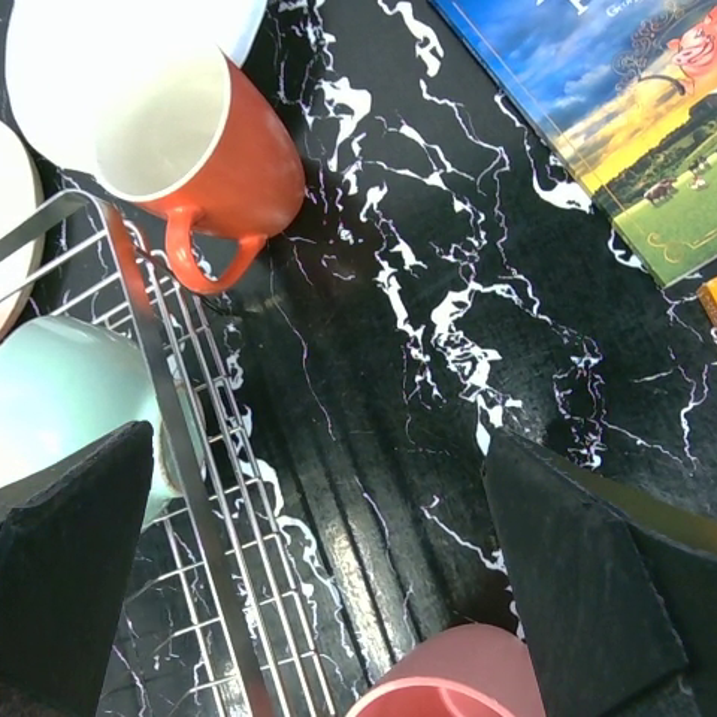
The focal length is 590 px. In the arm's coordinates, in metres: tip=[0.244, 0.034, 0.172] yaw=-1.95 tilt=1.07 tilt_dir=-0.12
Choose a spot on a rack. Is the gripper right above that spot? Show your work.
Rack: at (212, 553)
Going straight down, the gripper lands at: (452, 444)
Error right in the picture ≈ -0.066 m
Error up in the picture ≈ -0.040 m
Picture right, in the arm's axes = (cos(yaw), sin(yaw)) = (cos(-1.95), sin(-1.95)) = (-0.370, -0.929)
Picture up, in the arm's axes = (-sin(yaw), cos(yaw)) = (0.929, -0.370)
Move = error right × picture right + error up × picture up = -0.066 × (-0.370, -0.929) + (-0.040) × (0.929, -0.370) = (-0.013, 0.076) m
New position = tip + move = (0.244, 0.034) + (-0.013, 0.076) = (0.231, 0.110) m
Length of the move = √((-0.013)² + 0.076²) = 0.077 m
Lined up (within 0.02 m)? 0.077 ≥ 0.02, so no
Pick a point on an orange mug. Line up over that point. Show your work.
Orange mug: at (191, 145)
Going straight down, the gripper lands at: (452, 444)
Error right in the picture ≈ -0.113 m
Error up in the picture ≈ 0.153 m
Picture right, in the arm's axes = (cos(yaw), sin(yaw)) = (cos(-1.95), sin(-1.95)) = (-0.370, -0.929)
Picture up, in the arm's axes = (-sin(yaw), cos(yaw)) = (0.929, -0.370)
Move = error right × picture right + error up × picture up = -0.113 × (-0.370, -0.929) + 0.153 × (0.929, -0.370) = (0.184, 0.048) m
New position = tip + move = (0.244, 0.034) + (0.184, 0.048) = (0.428, 0.082) m
Length of the move = √(0.184² + 0.048²) = 0.190 m
Lined up to begin with (within 0.02 m)? 0.190 ≥ 0.02, so no
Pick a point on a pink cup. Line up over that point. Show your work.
Pink cup: at (471, 671)
Going straight down, the gripper lands at: (452, 444)
Error right in the picture ≈ 0.023 m
Error up in the picture ≈ -0.077 m
Picture right, in the arm's axes = (cos(yaw), sin(yaw)) = (cos(-1.95), sin(-1.95)) = (-0.370, -0.929)
Picture up, in the arm's axes = (-sin(yaw), cos(yaw)) = (0.929, -0.370)
Move = error right × picture right + error up × picture up = 0.023 × (-0.370, -0.929) + (-0.077) × (0.929, -0.370) = (-0.080, 0.007) m
New position = tip + move = (0.244, 0.034) + (-0.080, 0.007) = (0.164, 0.041) m
Length of the move = √((-0.080)² + 0.007²) = 0.080 m
Lined up to begin with (within 0.02 m)? 0.080 ≥ 0.02, so no
